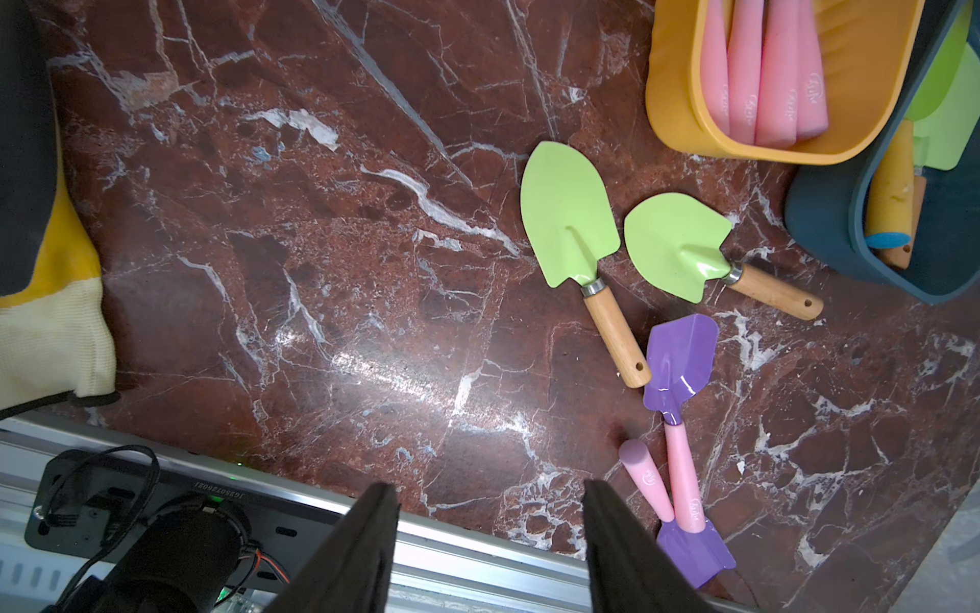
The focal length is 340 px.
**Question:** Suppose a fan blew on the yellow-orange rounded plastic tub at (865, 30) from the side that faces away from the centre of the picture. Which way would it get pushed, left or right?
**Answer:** Left.

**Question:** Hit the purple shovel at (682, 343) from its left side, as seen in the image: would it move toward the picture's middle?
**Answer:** No.

